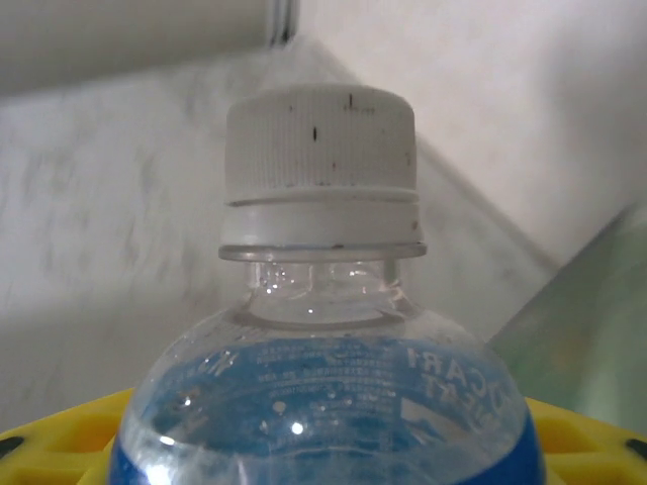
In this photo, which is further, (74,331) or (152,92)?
(152,92)

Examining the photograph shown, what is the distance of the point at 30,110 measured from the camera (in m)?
0.47

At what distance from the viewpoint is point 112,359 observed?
1.051 ft

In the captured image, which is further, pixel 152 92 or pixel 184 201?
pixel 152 92

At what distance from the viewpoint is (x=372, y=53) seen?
557mm

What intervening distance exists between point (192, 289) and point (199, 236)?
0.198ft

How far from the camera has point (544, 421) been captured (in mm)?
71

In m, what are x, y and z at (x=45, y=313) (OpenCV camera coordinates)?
(-0.234, 0.057, 0.333)

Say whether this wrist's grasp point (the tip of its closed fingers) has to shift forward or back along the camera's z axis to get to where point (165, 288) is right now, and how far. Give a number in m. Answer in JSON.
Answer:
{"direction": "forward", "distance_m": 0.270}

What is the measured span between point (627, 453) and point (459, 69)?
0.47 m

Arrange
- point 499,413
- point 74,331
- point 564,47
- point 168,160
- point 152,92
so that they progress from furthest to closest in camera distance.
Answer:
point 152,92 > point 168,160 > point 564,47 > point 74,331 > point 499,413

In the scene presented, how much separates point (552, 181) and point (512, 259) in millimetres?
93

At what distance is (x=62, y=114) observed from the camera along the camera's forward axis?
47.1 centimetres

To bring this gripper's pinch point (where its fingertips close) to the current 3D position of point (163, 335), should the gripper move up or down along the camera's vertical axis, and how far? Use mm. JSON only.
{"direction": "down", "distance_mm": 41}

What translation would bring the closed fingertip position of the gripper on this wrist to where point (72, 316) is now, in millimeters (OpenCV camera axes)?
(-214, 24, 242)

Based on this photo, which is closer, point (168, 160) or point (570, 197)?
point (570, 197)

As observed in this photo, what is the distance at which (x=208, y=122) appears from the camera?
0.50 m

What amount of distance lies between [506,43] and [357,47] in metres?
0.24

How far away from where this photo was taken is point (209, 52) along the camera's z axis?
2.161 feet

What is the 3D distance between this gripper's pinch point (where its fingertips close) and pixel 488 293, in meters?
0.36

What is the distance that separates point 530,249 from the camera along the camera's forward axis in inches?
18.17

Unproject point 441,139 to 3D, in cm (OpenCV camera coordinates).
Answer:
(15.4, -13.8, 51.8)

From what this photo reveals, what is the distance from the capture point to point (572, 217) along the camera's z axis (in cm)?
41.3

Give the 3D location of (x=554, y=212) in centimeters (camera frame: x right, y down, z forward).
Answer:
(25.1, -3.6, 42.8)

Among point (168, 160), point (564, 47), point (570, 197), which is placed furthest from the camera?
point (168, 160)

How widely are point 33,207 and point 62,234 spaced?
0.157ft

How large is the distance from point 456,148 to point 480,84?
0.278 ft
